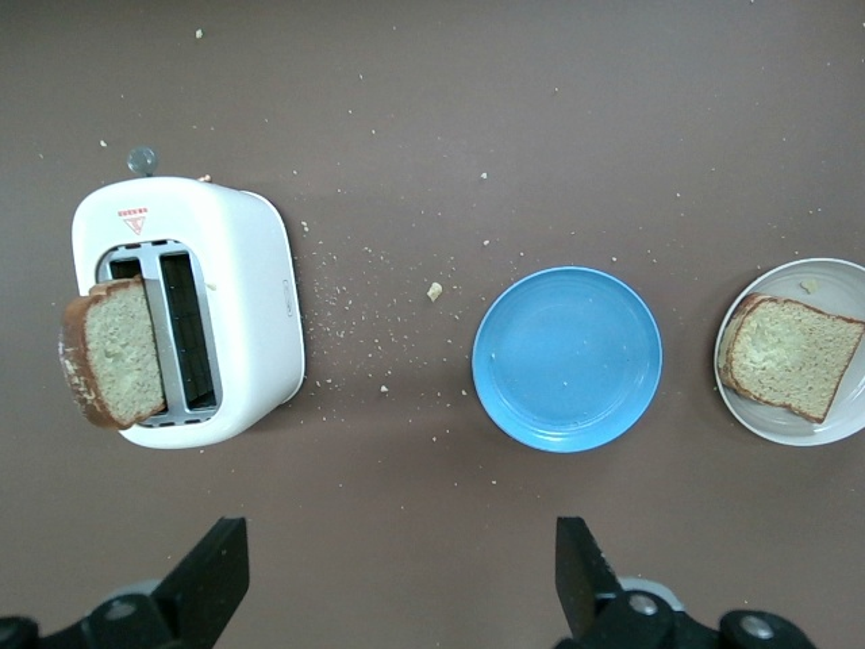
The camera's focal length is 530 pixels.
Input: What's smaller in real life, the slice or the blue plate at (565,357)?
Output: slice
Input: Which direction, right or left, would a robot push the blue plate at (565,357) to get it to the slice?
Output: left
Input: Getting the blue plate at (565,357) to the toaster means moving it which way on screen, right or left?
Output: left
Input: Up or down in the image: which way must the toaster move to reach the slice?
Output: down
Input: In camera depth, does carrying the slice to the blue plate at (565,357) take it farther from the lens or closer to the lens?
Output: farther
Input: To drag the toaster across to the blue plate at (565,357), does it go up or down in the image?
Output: down
